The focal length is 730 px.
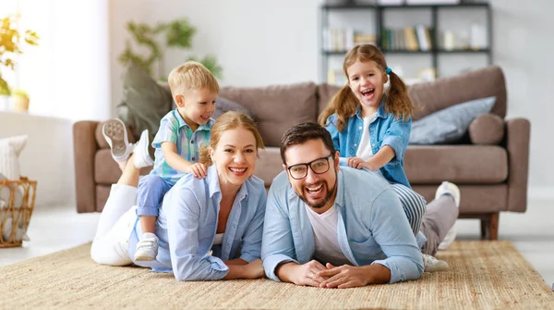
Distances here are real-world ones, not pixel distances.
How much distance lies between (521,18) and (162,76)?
3734 mm

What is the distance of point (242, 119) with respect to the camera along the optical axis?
2258 mm

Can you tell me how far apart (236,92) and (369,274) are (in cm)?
278

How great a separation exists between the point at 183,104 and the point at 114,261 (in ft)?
2.10

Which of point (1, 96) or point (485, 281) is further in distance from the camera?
point (1, 96)

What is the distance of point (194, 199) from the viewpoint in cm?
224

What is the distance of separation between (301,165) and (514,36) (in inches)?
236

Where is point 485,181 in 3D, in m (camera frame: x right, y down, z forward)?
(1.08, 0.14, 3.78)

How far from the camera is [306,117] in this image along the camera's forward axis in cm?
466

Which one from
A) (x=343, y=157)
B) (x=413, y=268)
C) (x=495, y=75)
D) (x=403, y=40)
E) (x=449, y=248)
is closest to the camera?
(x=413, y=268)

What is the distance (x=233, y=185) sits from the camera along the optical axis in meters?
2.29

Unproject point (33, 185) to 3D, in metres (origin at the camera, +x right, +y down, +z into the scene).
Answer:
(-1.13, 0.14, 3.38)

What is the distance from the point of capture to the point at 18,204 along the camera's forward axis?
3.35 meters

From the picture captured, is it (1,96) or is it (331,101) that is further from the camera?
(1,96)

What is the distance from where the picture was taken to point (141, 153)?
277 cm

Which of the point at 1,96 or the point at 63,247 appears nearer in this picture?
the point at 63,247

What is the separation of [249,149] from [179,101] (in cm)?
48

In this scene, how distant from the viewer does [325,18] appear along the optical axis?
24.8 feet

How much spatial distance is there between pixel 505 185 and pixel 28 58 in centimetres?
414

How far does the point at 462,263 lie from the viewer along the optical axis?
2.74 meters

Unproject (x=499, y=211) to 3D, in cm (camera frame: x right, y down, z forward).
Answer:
(115, 29, 378)

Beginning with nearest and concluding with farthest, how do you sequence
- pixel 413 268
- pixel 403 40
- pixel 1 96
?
1. pixel 413 268
2. pixel 1 96
3. pixel 403 40

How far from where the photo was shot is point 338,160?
84.7 inches
